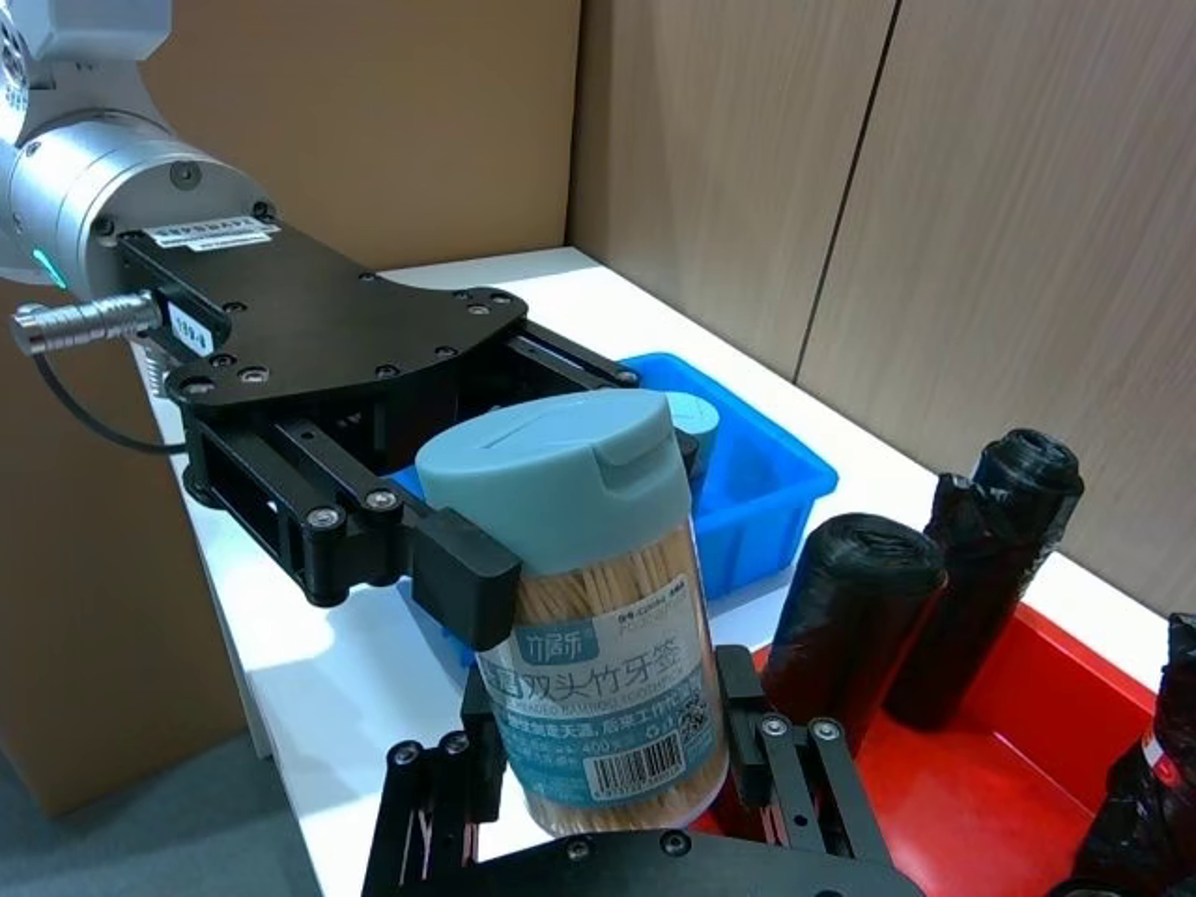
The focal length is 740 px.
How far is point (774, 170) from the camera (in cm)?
63.9
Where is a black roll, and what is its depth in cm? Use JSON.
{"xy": [869, 574], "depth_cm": 23.0}
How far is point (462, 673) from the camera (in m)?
0.376
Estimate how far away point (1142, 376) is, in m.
0.447
